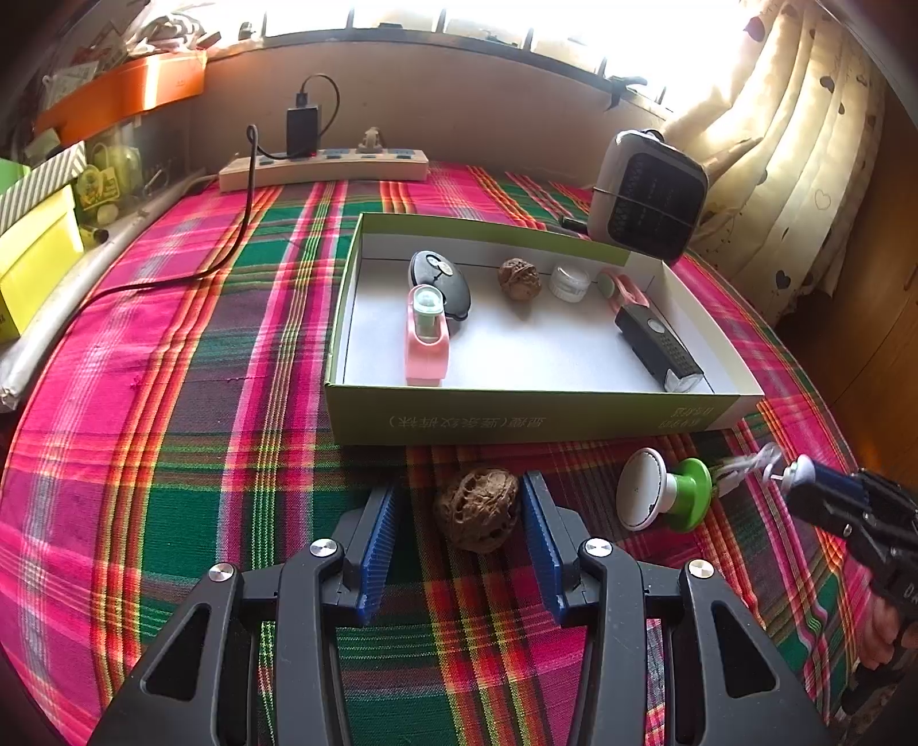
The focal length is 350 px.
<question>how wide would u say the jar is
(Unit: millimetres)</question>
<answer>About 27 millimeters</answer>
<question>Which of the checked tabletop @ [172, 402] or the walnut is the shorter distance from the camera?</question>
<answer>The walnut</answer>
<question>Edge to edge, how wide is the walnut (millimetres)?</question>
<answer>About 28 millimeters</answer>
